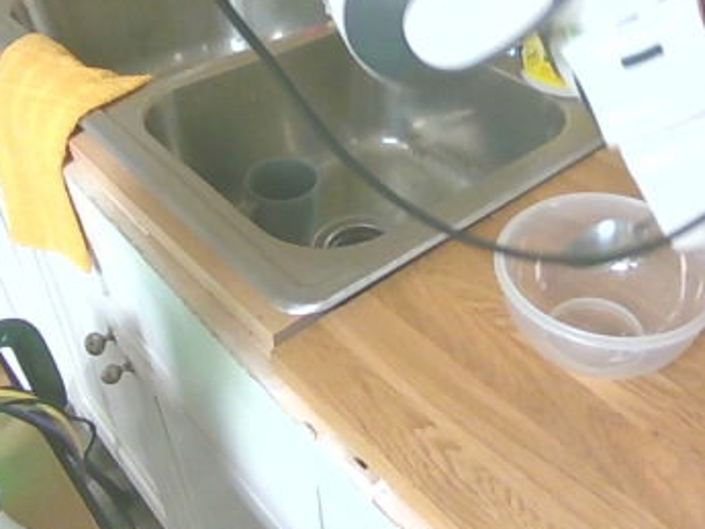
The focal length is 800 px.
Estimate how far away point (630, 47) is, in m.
0.40
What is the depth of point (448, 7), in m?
0.35
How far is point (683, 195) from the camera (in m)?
0.41
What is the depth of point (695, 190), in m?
0.40
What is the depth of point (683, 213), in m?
0.41
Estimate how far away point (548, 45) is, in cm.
43.4
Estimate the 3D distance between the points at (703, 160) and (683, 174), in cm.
1.2
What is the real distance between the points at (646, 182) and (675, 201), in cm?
1.9
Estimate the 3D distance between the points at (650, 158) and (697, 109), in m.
0.03
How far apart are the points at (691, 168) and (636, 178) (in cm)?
2.7
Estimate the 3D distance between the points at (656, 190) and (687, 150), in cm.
2.6
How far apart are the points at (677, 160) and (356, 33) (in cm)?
17.1
